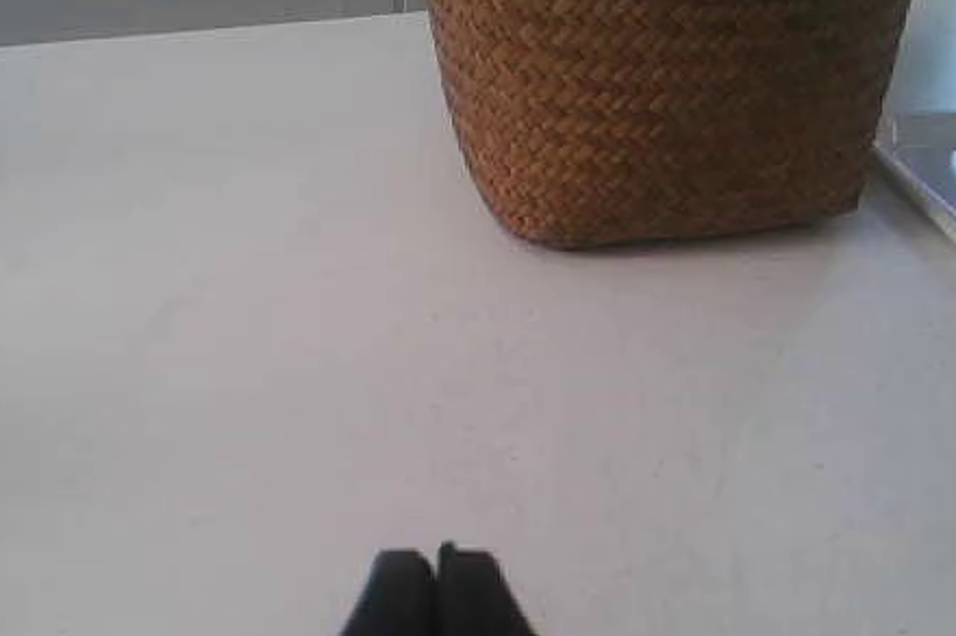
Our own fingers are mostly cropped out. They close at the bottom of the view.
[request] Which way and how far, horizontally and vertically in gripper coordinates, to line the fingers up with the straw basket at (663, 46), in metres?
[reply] 0.088 metres to the right / 0.035 metres up
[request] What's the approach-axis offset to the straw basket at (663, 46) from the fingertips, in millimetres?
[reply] 308 millimetres
